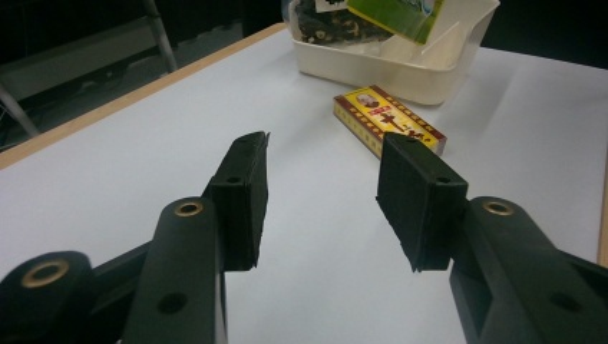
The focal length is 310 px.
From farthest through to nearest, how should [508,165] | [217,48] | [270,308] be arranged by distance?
1. [217,48]
2. [508,165]
3. [270,308]

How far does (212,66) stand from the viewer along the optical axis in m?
0.496

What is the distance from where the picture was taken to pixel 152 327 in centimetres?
4.7

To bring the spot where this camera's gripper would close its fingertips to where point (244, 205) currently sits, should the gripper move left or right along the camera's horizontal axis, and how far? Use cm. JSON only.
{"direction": "left", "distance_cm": 2.0}

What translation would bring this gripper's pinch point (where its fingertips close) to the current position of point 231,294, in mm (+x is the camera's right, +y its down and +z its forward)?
(-56, 90, 110)

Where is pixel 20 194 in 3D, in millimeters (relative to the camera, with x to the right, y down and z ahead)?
(-277, 21, 302)

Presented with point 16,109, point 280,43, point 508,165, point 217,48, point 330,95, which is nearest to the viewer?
point 508,165

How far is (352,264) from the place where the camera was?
0.231m

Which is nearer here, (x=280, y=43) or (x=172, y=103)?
(x=172, y=103)

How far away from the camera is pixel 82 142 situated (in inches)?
14.22

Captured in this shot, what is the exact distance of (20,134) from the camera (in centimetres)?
153.3

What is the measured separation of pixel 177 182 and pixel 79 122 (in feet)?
0.740

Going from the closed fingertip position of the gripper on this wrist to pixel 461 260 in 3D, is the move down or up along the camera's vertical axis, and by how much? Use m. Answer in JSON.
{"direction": "down", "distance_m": 0.027}

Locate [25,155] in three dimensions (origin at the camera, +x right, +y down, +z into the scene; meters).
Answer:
(-0.325, -0.020, 0.360)

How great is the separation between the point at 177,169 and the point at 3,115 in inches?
70.23

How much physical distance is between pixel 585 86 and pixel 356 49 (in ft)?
0.978

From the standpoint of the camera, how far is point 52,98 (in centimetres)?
174.0

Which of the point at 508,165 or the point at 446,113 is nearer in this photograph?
the point at 508,165

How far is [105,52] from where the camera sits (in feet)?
5.069

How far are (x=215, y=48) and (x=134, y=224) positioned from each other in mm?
2327

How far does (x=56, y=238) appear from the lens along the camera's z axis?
0.261 m

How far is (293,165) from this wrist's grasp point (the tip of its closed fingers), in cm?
20.8

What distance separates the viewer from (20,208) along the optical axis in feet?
0.947

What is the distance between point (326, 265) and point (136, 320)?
194mm

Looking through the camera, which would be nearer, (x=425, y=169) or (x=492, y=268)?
(x=492, y=268)

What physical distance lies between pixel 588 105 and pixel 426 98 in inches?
7.67

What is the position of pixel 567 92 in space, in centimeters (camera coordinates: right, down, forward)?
(33.2, -10.1, 38.9)
